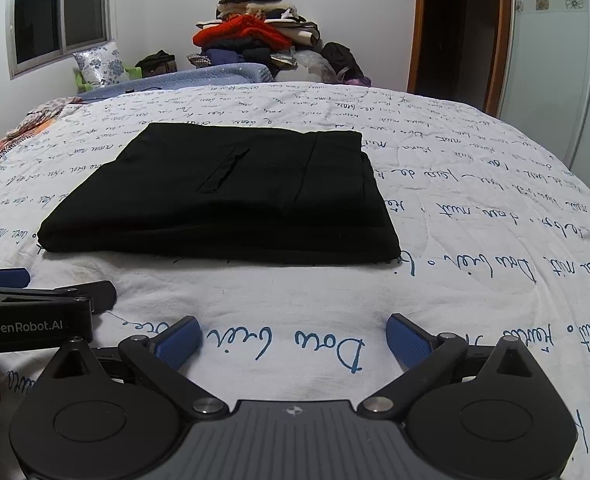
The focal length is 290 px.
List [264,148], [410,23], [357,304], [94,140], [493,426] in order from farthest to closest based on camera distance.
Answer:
[410,23] → [94,140] → [264,148] → [357,304] → [493,426]

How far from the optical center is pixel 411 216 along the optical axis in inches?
8.64

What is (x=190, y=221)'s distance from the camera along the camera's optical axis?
0.18 meters

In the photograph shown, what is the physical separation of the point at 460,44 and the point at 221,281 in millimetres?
4322

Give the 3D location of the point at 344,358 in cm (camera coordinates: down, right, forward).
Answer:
(5.6, 2.4, 12.9)

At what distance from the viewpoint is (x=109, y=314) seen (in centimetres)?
14.7

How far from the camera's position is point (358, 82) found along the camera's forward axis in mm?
2042

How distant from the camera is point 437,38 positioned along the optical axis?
259.2 centimetres

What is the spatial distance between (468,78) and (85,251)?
13.656ft

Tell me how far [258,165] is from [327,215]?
8.5 centimetres

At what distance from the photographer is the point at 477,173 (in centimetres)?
29.1

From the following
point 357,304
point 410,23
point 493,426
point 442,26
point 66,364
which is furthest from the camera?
point 442,26

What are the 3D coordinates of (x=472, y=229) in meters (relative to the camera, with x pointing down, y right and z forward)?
(-0.010, 0.145, 0.206)

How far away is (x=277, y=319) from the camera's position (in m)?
0.15

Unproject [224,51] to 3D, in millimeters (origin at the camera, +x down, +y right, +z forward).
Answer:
(-1321, -490, 1667)

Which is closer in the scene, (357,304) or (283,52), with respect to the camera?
(357,304)

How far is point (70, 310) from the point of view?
0.10 metres

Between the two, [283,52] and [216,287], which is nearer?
[216,287]

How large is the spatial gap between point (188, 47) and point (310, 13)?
4.293 ft

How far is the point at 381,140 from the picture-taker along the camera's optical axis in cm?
34.9

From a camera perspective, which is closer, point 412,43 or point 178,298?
point 178,298

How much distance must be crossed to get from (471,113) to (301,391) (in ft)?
2.32

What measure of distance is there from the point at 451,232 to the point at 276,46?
2141 mm
